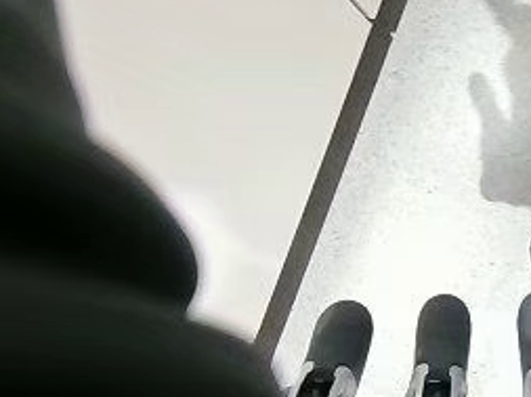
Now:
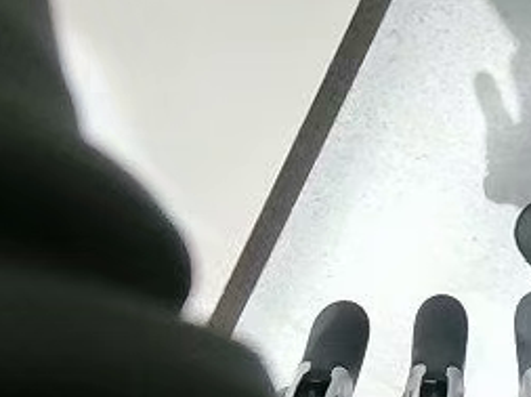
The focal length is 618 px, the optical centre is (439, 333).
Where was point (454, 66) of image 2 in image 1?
[456, 99]
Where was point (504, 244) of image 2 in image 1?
[521, 266]
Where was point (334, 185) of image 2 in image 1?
[352, 225]
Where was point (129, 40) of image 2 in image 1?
[158, 122]
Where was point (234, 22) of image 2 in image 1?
[249, 89]
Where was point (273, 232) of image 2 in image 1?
[298, 274]
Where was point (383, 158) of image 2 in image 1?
[396, 194]
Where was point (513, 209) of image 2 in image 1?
[526, 230]
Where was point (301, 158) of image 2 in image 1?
[318, 203]
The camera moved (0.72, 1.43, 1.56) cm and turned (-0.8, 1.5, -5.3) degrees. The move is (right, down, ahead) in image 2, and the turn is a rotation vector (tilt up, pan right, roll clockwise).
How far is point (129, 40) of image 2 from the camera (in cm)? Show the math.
In image 1: (158, 122)
Lens distortion: small
Corrected for the turn = (158, 122) rotated by (0.8, -1.5, 5.3) degrees = (158, 83)
Disparity in y = 83 - 40 = 43 px
Pixels from centre = 83 - 333 = -250 px
Depth = (focal length * move down - pixels from centre * move ahead) / disparity = (618 * 1.43 - (-250) * 1.56) / 43 = (883.74 - (-390)) / 43 = 1273.74 / 43 = 29.6 cm
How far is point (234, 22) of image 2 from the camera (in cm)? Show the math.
In image 1: (249, 89)
Lens distortion: small
Corrected for the turn = (249, 89) rotated by (0.8, -1.5, 5.3) degrees = (254, 59)
Disparity in y = 59 - 22 = 37 px
Pixels from centre = 59 - 333 = -274 px
Depth = (focal length * move down - pixels from centre * move ahead) / disparity = (618 * 1.43 - (-274) * 1.56) / 37 = (883.74 - (-427.44)) / 37 = 1311.18 / 37 = 35.4 cm
